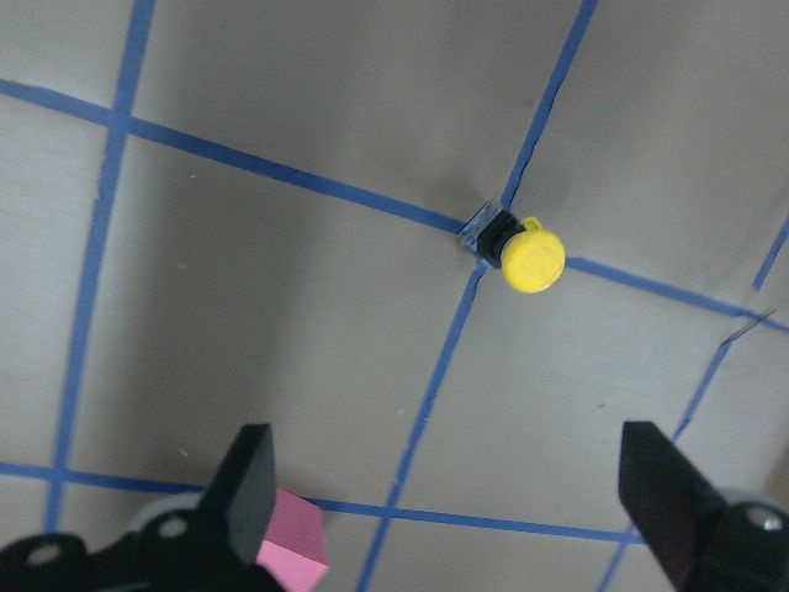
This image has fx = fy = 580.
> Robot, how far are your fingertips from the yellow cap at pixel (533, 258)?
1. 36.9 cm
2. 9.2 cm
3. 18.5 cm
3.
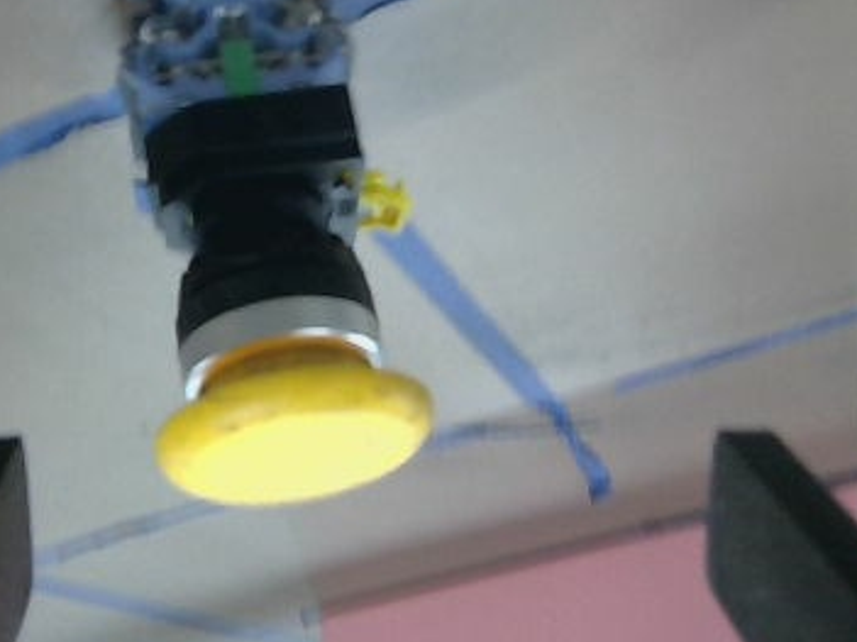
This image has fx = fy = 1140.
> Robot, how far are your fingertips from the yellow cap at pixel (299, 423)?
1.7 cm
